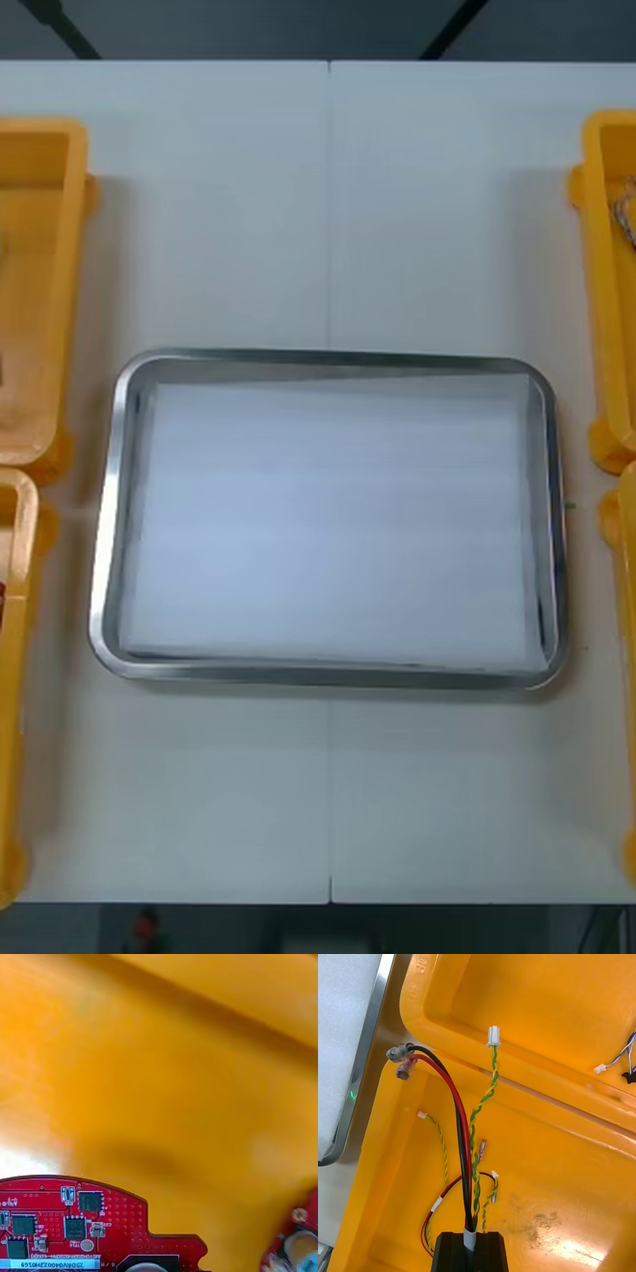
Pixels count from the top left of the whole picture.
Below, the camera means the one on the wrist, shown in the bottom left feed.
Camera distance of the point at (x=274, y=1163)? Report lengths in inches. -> That's 6.4 in.
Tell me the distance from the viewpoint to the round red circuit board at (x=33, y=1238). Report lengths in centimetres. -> I'd say 10.9 cm.
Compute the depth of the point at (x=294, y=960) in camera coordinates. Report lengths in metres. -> 0.070 m.
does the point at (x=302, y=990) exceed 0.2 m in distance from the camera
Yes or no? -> no
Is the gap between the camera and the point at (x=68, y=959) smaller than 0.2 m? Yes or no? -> yes
